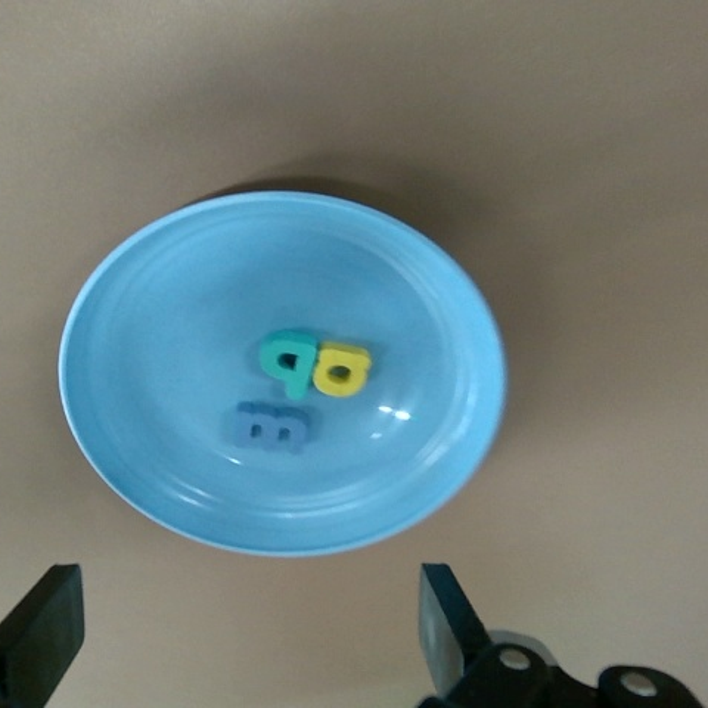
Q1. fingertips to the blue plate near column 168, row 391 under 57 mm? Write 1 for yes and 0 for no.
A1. 0

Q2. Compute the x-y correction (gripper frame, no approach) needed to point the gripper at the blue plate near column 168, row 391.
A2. 48 mm to the left, 38 mm up

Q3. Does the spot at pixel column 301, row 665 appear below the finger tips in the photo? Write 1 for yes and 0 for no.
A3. 1

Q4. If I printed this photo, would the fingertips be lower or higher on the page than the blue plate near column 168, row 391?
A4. lower

